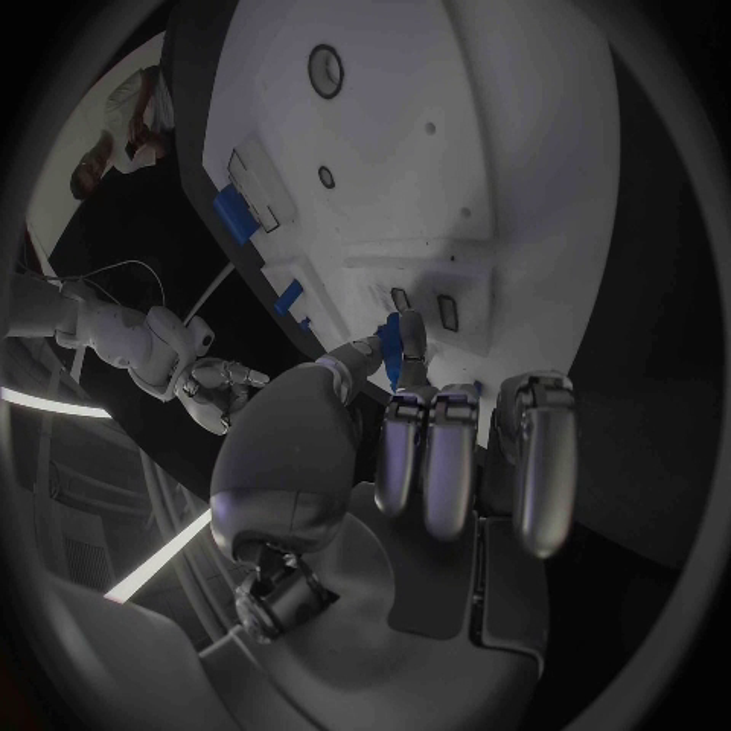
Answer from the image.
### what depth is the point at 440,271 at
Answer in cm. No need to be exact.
11

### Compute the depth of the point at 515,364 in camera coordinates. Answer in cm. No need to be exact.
12

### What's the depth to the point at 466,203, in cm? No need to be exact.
7

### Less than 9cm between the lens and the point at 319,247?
no

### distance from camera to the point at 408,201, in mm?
87

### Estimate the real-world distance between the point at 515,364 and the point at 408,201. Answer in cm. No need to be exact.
11

